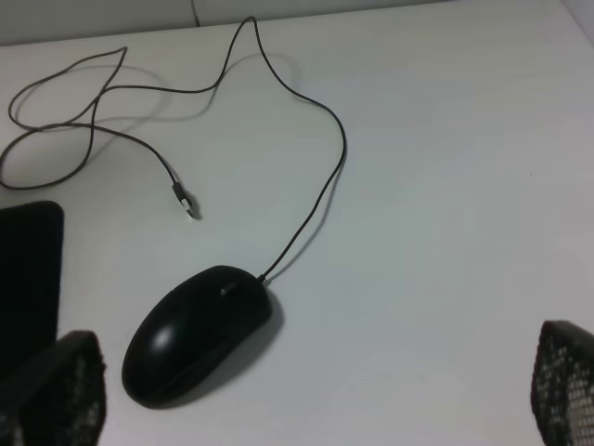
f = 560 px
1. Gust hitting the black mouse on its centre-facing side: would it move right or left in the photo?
Left
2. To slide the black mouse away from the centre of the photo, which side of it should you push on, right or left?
Right
